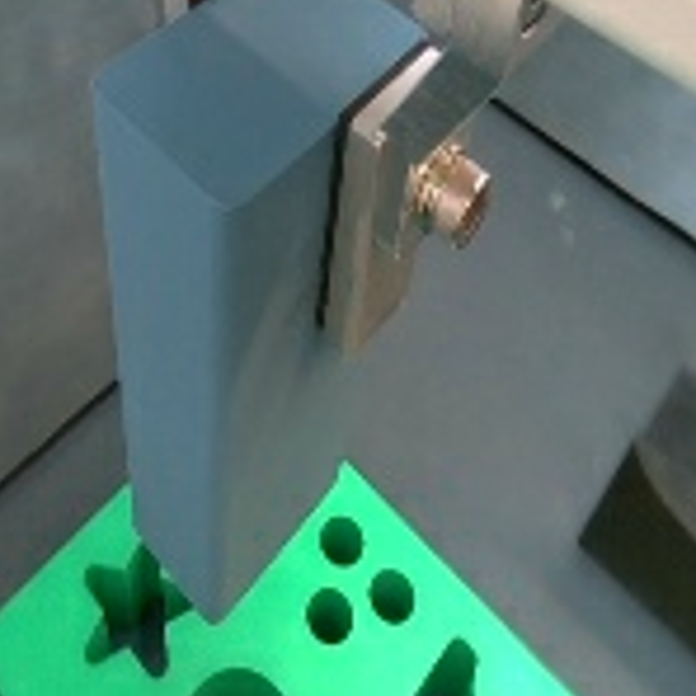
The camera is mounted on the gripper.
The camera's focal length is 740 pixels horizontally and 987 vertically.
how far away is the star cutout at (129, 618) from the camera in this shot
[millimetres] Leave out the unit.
361
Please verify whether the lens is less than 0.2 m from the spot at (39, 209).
nope
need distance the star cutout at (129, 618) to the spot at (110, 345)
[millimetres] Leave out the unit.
146
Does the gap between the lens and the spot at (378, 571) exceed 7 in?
yep
